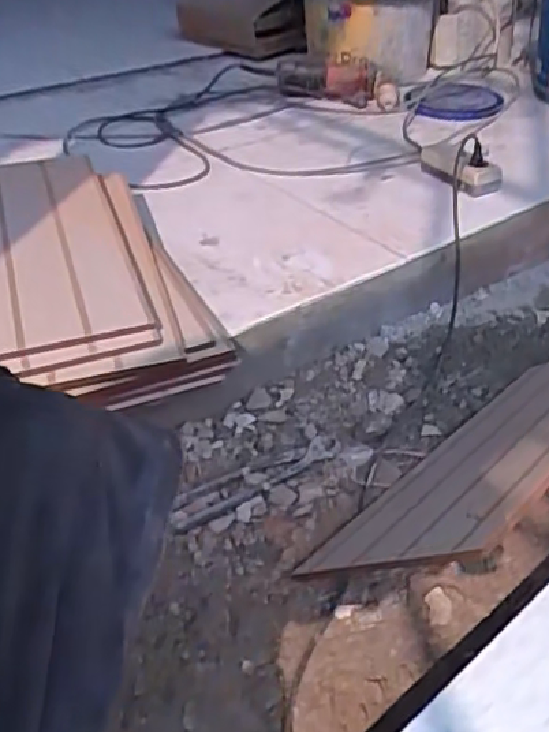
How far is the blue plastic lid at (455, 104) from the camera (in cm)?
157.0
